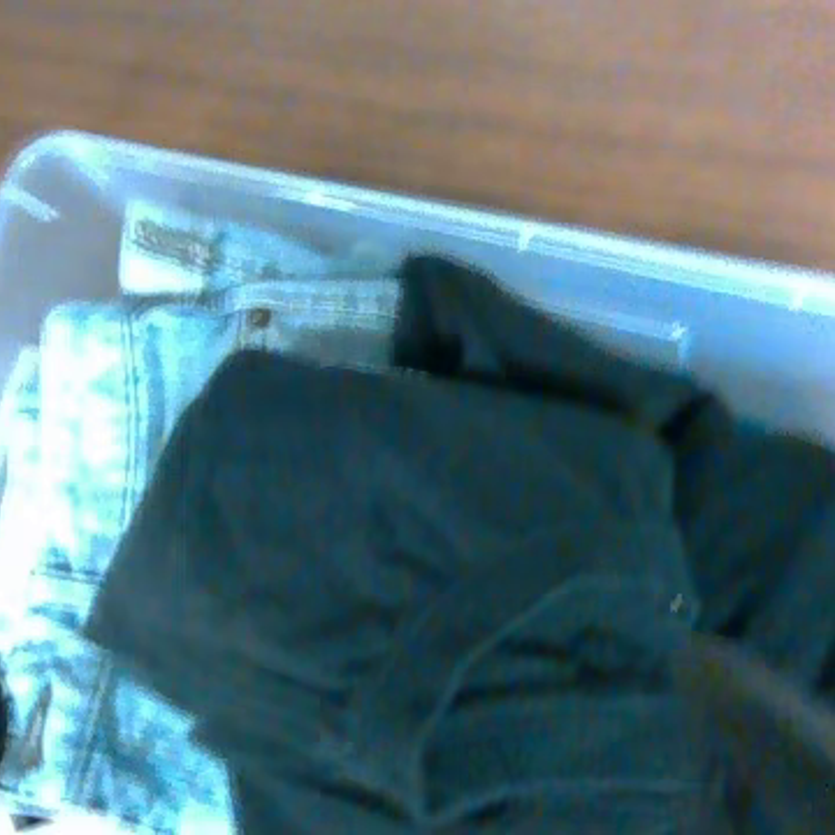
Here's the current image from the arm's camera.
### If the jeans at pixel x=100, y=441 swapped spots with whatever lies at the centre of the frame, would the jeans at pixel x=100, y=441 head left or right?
right

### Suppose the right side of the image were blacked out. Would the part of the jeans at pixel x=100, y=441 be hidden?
no

